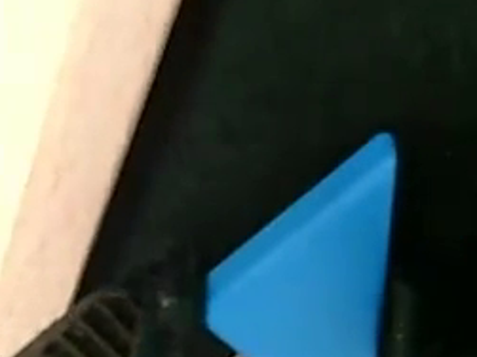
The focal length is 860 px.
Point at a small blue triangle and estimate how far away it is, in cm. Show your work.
Position in the image: (318, 291)
Edges: (208, 275), (384, 291)
Size in pixels = sqrt((384 - 208)**2 + (291 - 275)**2) = 177 px
True size ~ 2.4 cm
Distance = focal length * true size / size in pixels = 860 * 2.4 / 177 = 11.7 cm
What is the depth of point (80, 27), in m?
0.100
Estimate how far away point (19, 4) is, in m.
0.100
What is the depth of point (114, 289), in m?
0.117
